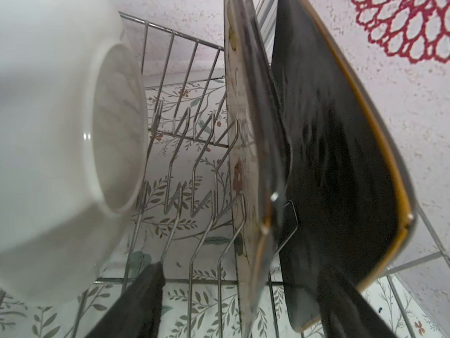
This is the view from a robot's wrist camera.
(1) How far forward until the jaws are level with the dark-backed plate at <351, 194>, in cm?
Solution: 2.5 centimetres.
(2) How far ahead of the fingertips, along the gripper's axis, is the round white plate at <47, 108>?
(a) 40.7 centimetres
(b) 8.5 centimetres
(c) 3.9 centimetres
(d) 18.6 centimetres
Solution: (c)
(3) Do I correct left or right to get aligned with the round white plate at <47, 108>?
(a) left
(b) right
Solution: (a)
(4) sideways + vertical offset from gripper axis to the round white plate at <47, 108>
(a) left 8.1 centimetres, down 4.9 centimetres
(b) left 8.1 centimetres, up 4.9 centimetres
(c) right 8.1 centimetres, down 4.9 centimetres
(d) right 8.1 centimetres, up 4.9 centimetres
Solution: (b)
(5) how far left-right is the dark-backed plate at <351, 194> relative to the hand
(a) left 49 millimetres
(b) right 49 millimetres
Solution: (b)
